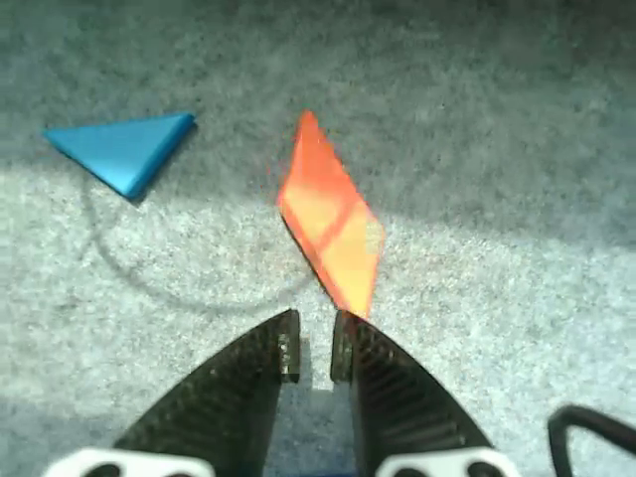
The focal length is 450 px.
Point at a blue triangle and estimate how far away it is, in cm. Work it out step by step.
Position in the image: (124, 149)
Edge pixels: (118, 122), (128, 198)
Span in the image = √((128 - 118)² + (198 - 122)²) = 77 px
Real span ≈ 2.5 cm
Distance = focal length · real span / span in the image = 450 · 2.5 / 77 = 14.6 cm
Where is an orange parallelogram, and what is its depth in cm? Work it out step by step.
Position in the image: (333, 220)
Edge pixels: (295, 239), (363, 198)
Span in the image = √((363 - 295)² + (239 - 198)²) = 79 px
Real span ≈ 2.8 cm
Distance = focal length · real span / span in the image = 450 · 2.8 / 79 = 15.9 cm
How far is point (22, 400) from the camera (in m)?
0.150
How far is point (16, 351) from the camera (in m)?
0.150
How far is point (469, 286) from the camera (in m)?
0.161
